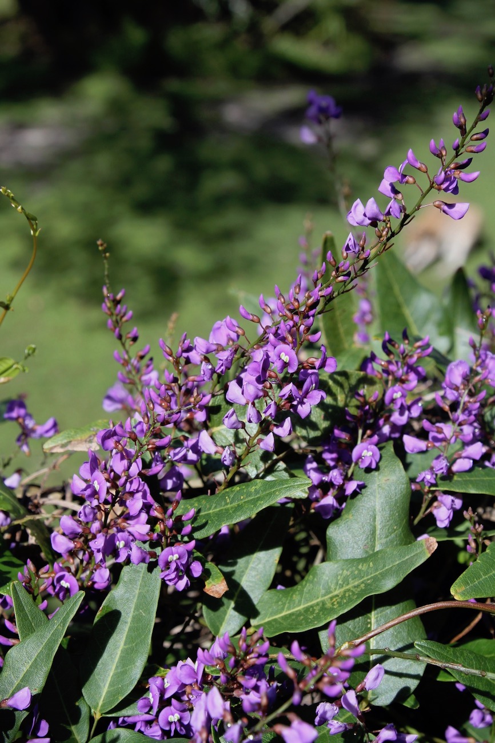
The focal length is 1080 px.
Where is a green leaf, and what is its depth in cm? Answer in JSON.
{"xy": [375, 611], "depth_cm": 29.1}
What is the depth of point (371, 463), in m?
0.302
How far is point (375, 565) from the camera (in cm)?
28.0
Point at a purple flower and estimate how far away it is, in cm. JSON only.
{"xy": [178, 565], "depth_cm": 27.7}
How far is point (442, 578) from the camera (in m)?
0.328
